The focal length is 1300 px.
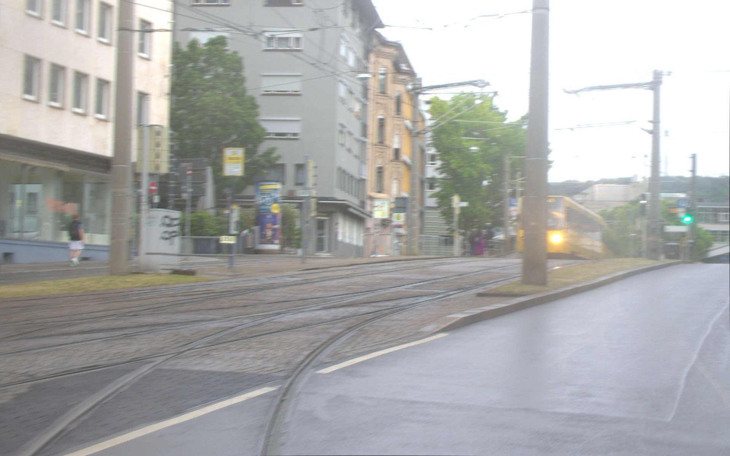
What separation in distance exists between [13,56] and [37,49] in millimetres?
1301

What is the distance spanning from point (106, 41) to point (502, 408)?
38.2 m

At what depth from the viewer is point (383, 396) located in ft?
35.0

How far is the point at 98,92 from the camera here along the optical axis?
151 ft

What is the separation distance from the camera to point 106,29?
46307 mm

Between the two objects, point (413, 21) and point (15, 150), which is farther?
point (15, 150)

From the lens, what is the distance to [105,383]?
11.3 metres

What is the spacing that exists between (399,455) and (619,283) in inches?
920

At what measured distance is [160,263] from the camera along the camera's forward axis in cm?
3088

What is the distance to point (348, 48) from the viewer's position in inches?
3085

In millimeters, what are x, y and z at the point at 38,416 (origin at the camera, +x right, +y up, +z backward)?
(-2298, -1361, -9229)

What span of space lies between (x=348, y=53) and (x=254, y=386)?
6815 cm

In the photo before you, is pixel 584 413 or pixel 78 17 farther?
pixel 78 17

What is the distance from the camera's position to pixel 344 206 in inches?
3066

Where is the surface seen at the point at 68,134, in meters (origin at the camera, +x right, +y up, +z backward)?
(-9.92, 2.99, -43.96)

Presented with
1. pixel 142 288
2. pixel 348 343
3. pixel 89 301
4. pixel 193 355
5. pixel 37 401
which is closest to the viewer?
pixel 37 401

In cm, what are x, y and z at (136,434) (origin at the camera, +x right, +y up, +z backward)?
(-152, -141, -877)

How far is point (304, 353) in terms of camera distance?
45.1 feet

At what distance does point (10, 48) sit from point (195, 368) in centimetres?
3051

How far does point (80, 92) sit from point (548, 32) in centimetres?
2241

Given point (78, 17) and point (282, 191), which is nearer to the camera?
point (78, 17)

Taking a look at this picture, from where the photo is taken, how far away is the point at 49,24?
42.9 m

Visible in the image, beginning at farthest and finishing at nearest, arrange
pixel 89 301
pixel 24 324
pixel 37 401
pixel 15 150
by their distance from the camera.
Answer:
1. pixel 15 150
2. pixel 89 301
3. pixel 24 324
4. pixel 37 401
